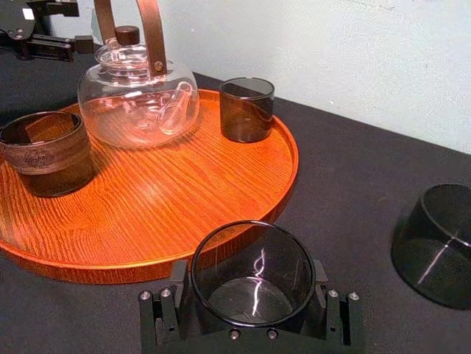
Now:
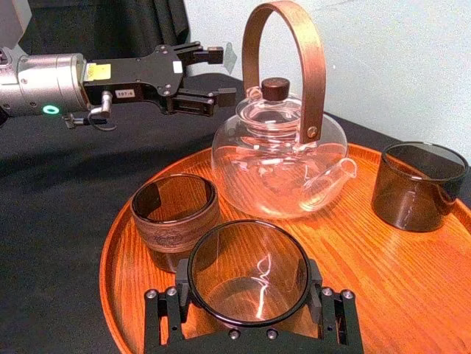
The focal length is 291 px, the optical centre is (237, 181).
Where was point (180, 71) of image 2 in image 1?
[32, 18]
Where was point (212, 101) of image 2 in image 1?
[69, 46]
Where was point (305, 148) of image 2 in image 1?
[157, 82]
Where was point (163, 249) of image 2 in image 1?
[35, 171]
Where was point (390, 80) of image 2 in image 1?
[235, 39]
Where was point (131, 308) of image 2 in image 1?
[12, 225]
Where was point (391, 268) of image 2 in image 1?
[232, 166]
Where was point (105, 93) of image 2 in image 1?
out of view
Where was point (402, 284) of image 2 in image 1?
[238, 174]
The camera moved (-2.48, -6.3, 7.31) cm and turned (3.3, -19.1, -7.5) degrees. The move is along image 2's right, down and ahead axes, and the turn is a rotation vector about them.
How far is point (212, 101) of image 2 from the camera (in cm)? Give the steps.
Same point in image 1: (69, 46)
Lens distortion: small
With the camera's turn undone = (69, 46) rotated by (-3.3, 19.1, 7.5) degrees = (198, 67)
Parallax in y = 67 − 101 = -34 px
Pixels from centre = 67 − 181 = -114 px
Depth = (focal length × move down − pixels from centre × move ahead) ÷ parallax = (291 × (-6.3) − (-114) × 7.31) ÷ (-34) = (-1833.3 − (-833.34)) ÷ (-34) = -999.96 ÷ (-34) = 29.4 cm
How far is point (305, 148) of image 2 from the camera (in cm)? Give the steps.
Same point in image 1: (157, 82)
Lens distortion: small
With the camera's turn undone = (157, 82) rotated by (-3.3, 19.1, 7.5) degrees = (268, 100)
Parallax in y = 100 − 148 = -48 px
Pixels from centre = 100 − 181 = -81 px
Depth = (focal length × move down − pixels from centre × move ahead) ÷ parallax = (291 × (-6.3) − (-81) × 7.31) ÷ (-48) = (-1833.3 − (-592.11)) ÷ (-48) = -1241.19 ÷ (-48) = 25.9 cm
